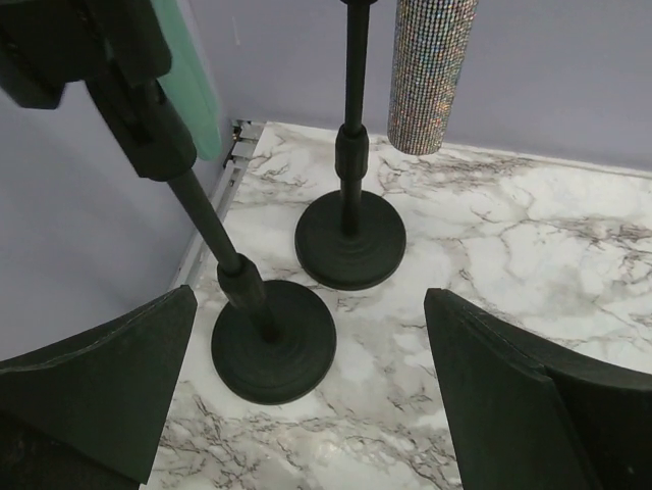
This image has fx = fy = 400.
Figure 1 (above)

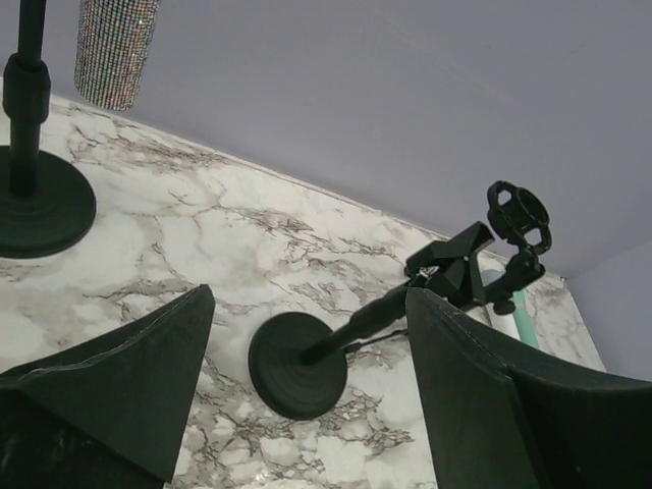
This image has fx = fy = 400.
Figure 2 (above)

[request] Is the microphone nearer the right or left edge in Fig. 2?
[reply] left
